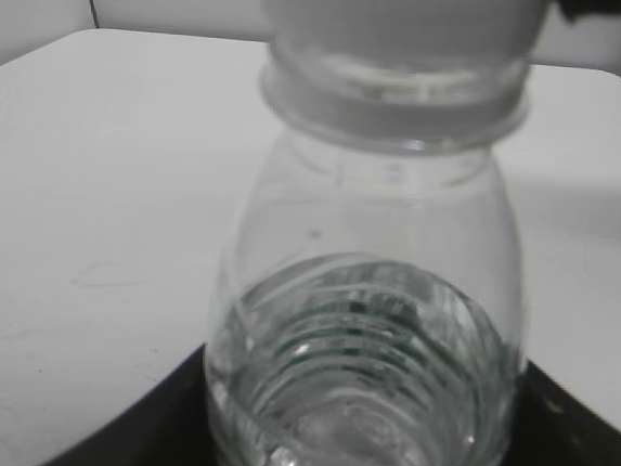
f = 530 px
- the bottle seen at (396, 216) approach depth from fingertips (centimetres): 18
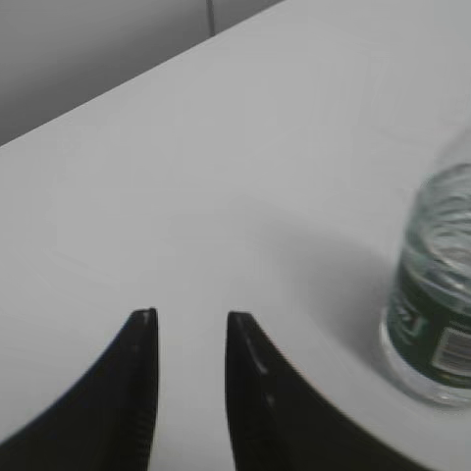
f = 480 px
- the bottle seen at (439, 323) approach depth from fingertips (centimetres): 5
